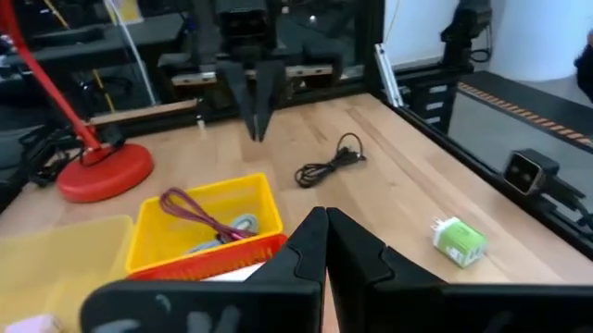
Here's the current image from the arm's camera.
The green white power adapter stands 1.3 in high.
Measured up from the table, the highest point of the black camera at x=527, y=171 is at 2.3 in.
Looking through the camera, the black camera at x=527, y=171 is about 14.2 in away.
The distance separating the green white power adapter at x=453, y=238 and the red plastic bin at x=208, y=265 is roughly 9.7 in.
